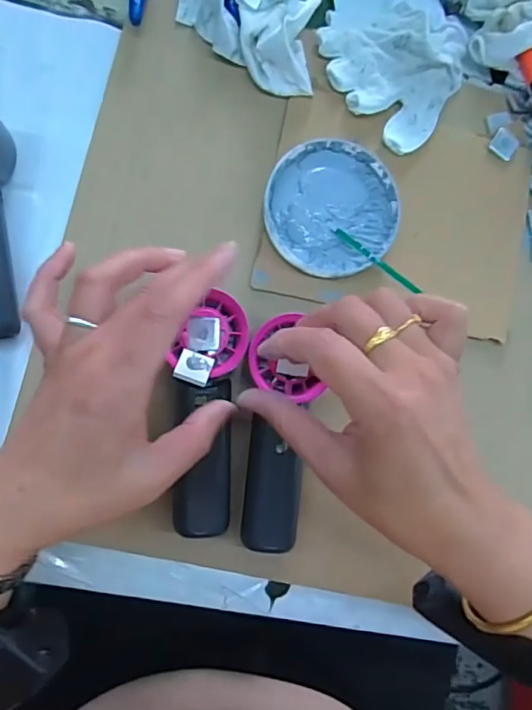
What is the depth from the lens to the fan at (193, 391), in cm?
33.2
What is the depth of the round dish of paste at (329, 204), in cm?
39.4
